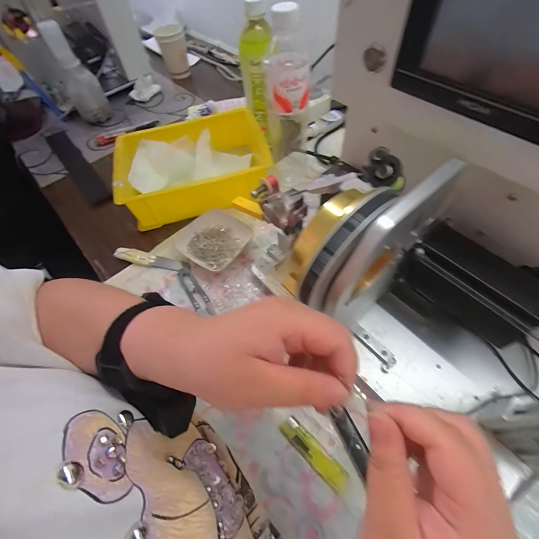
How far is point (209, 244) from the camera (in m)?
0.441
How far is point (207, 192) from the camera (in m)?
0.464
